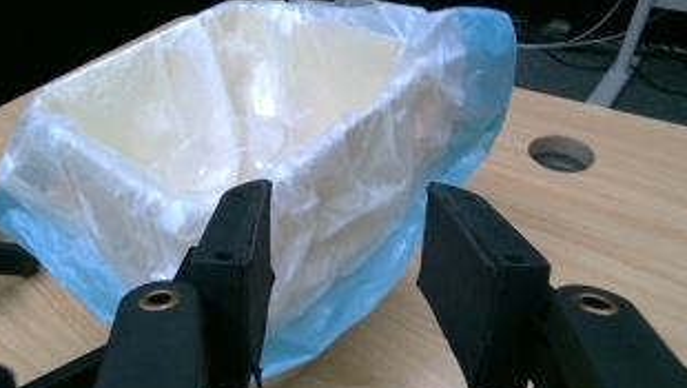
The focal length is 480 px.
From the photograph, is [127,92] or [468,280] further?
[127,92]

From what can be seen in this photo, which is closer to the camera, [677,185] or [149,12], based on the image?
[677,185]

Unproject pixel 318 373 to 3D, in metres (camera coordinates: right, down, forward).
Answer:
(-0.015, 0.101, 0.272)

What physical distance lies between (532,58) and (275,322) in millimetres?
1973

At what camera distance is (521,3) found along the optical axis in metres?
2.094

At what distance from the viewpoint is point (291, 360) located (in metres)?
0.187

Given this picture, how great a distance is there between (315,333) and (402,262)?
57 millimetres

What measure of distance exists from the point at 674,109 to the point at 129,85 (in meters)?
1.795

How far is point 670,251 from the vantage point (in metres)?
0.326

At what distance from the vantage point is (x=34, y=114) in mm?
216

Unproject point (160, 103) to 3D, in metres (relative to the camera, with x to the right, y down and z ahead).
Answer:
(-0.110, -0.055, 0.281)

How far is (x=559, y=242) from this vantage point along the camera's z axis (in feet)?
1.102

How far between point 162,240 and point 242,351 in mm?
99

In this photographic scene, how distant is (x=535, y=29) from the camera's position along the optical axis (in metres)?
2.080

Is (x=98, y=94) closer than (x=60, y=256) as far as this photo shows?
No

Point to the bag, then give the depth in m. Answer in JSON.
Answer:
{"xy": [457, 111], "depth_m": 0.238}

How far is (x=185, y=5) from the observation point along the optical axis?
1.193m

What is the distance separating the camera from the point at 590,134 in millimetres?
424
